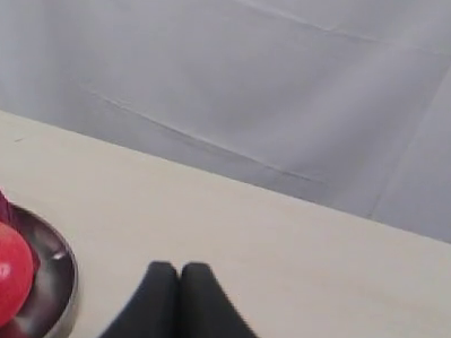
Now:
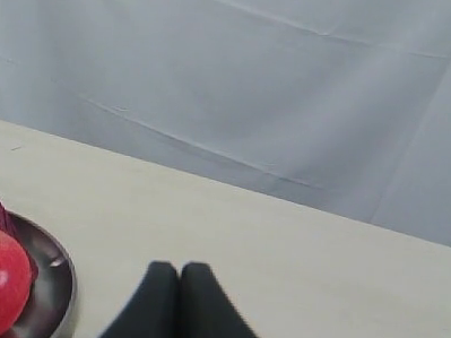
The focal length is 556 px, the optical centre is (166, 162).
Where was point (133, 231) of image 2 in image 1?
[135, 224]
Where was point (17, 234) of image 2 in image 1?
[20, 226]
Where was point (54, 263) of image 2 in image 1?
[56, 256]
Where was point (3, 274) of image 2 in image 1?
[6, 266]
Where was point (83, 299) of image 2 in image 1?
[84, 291]
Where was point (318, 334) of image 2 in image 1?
[316, 329]
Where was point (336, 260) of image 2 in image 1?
[335, 256]
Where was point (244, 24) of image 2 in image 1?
[248, 18]
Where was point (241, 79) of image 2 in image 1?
[244, 74]
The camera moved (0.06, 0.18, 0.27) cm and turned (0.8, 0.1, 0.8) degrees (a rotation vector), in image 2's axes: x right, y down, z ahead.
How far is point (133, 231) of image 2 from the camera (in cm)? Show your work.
Match in image 1: (135, 224)
Lens distortion: small
Corrected for the turn = (135, 224) rotated by (-0.8, -0.1, -0.8) degrees = (135, 232)
Shift in x = 135 - 133 = 2 px, too small to triangulate
Estimated depth ~ 57.1 cm
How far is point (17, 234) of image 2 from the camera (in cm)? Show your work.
Match in image 1: (20, 226)
Lens distortion: small
Corrected for the turn = (20, 226) rotated by (-0.8, -0.1, -0.8) degrees = (20, 236)
Shift in x = 20 - 17 = 3 px, too small to triangulate
Estimated depth ~ 50.0 cm
